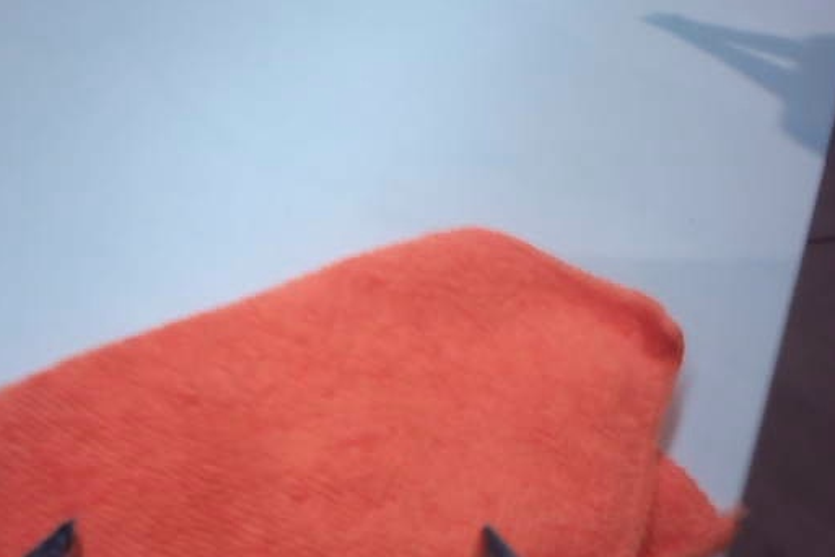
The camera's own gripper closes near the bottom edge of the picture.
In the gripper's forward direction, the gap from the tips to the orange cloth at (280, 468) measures 4.8 centimetres.
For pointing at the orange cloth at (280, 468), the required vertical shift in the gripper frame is down.
